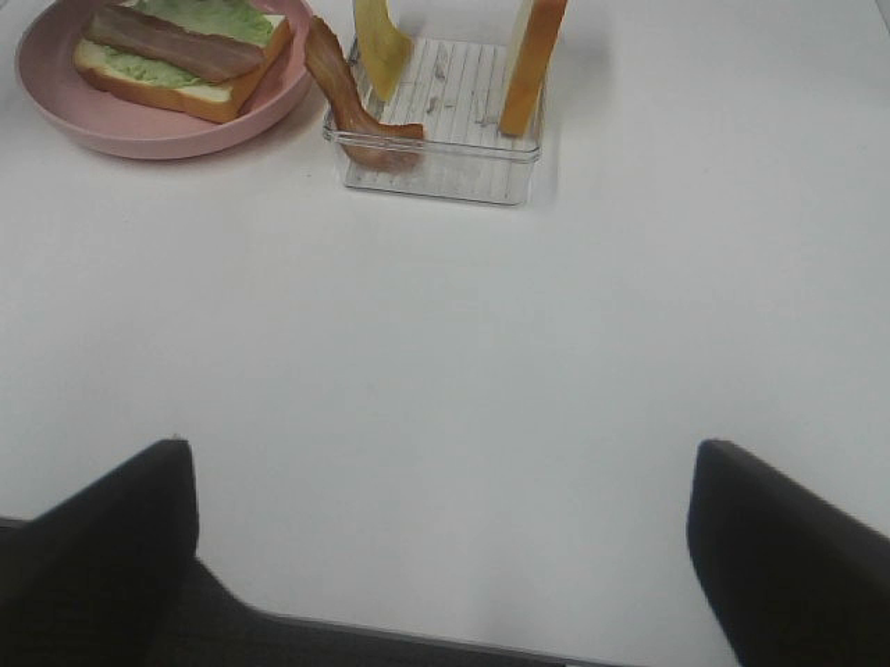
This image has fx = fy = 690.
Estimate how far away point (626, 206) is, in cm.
44.3
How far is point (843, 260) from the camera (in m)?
0.421
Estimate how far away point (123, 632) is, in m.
0.095
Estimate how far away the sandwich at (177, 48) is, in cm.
47.0
